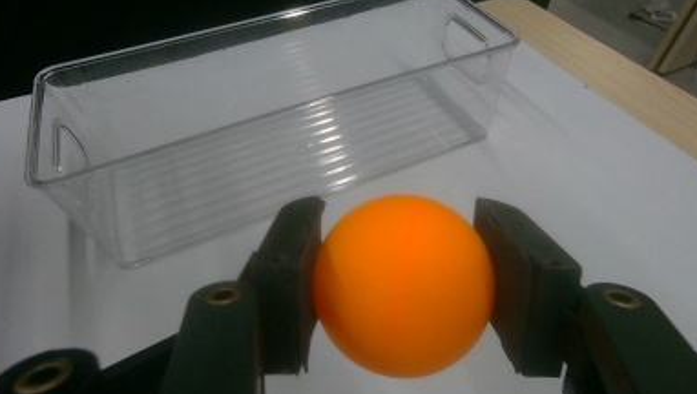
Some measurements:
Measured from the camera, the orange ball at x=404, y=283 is 70 mm away.
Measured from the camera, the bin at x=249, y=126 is 193 mm away.
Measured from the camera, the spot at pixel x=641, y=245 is 220 mm away.
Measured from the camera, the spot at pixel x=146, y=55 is 239 mm away.
